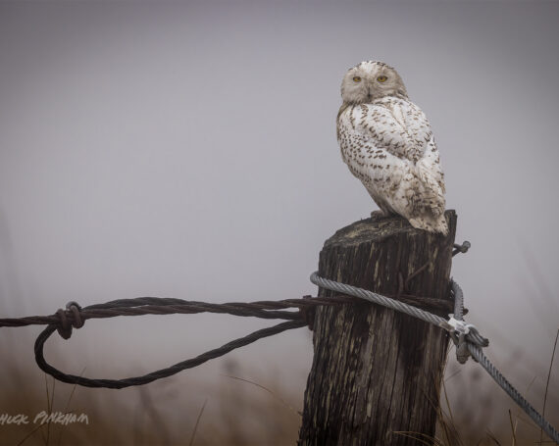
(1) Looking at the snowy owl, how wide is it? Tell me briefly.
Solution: Around 0.25 m across.
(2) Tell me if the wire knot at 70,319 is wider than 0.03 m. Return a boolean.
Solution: True
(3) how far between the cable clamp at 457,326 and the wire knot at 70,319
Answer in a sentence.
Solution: They're about 0.93 m apart.
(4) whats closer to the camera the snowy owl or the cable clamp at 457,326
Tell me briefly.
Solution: The cable clamp, I think.
